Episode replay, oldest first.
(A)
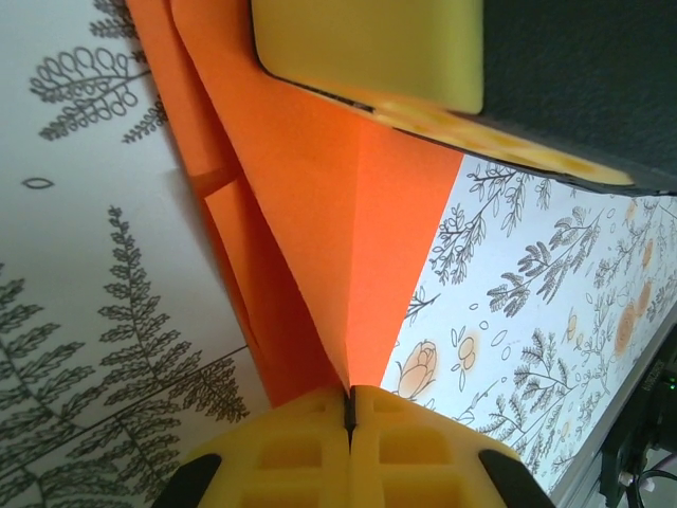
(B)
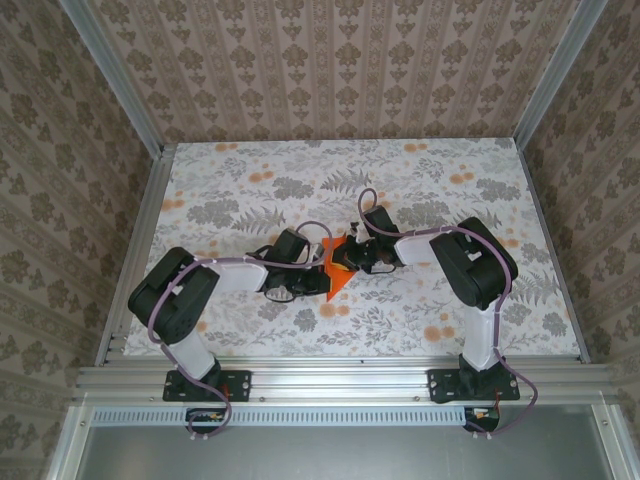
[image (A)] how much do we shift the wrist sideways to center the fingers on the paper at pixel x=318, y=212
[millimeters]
7mm to the left
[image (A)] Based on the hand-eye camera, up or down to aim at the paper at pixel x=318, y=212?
Up
